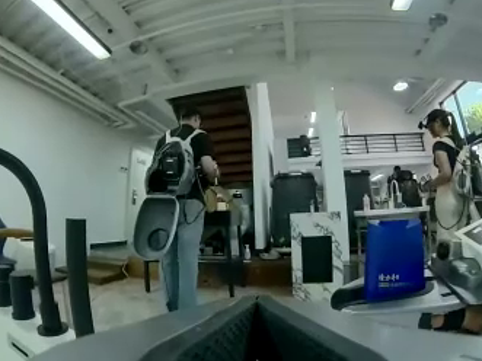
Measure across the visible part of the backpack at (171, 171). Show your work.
Actual size ≈ 41.7 cm
Edge pixels: (168, 194), (177, 135)
Size in the image = √((177 - 168)² + (194 - 135)²) = 60 px
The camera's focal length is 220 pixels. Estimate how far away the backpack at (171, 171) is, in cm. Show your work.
Depth = focal length · actual size / size in the image = 220 · 41.7 / 60 = 152.9 cm
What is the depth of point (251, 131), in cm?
374.0
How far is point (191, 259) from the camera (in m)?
1.457
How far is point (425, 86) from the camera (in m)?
5.911
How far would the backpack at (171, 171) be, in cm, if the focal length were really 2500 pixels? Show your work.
Depth = focal length · actual size / size in the image = 2500 · 41.7 / 60 = 1737.5 cm
